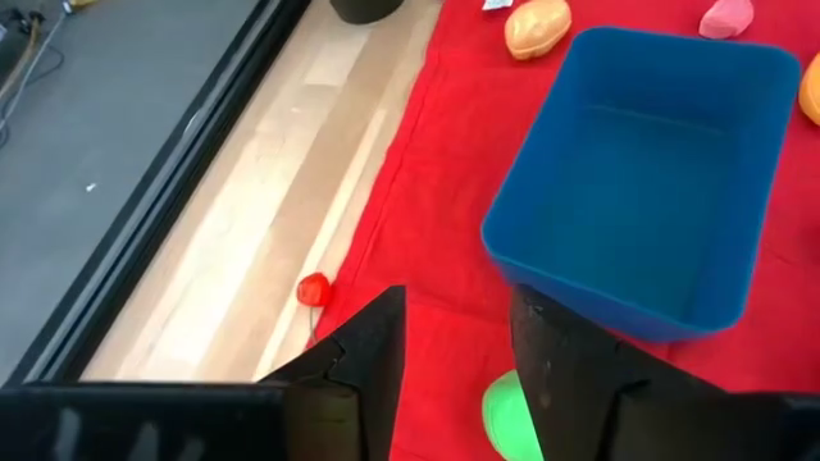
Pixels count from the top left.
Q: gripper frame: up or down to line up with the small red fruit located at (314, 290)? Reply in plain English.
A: For pointing at the small red fruit located at (314, 290), the required vertical shift in the gripper's own frame is down.
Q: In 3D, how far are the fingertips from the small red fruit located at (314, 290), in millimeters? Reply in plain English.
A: The Euclidean distance from the gripper fingertips to the small red fruit located at (314, 290) is 195 mm.
